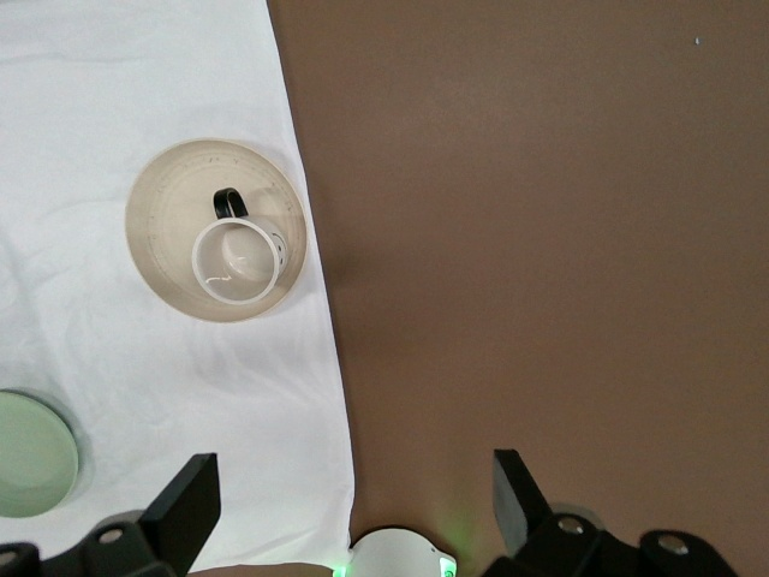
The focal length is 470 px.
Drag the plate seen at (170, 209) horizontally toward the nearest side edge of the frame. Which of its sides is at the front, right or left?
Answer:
Left.
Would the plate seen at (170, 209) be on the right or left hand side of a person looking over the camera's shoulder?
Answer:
Left.
